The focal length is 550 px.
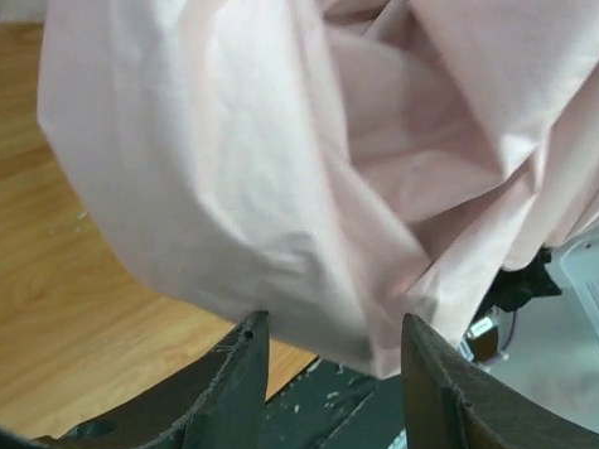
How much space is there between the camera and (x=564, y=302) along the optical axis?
31.27 inches

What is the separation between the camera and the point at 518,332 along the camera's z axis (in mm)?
703

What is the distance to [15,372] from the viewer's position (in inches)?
14.91

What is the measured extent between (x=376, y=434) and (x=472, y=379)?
46.5cm

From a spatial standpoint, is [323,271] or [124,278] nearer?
[323,271]

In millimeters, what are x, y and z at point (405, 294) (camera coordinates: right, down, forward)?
(29, 19, 148)

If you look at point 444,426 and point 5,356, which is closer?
point 444,426

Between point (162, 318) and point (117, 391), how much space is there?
2.57 inches

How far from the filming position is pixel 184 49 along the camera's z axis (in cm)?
10.9

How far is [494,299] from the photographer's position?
0.561 meters

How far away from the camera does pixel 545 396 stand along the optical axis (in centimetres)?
69.7

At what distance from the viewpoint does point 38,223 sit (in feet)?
1.366

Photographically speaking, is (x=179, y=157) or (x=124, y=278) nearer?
(x=179, y=157)

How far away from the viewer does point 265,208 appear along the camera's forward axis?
126 mm

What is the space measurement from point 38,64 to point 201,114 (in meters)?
0.399

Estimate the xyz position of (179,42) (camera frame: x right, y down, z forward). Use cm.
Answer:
(-2.2, -3.4, 10.7)

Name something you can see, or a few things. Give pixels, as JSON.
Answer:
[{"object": "pink fabric", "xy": [299, 139]}]

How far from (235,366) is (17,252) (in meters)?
0.354
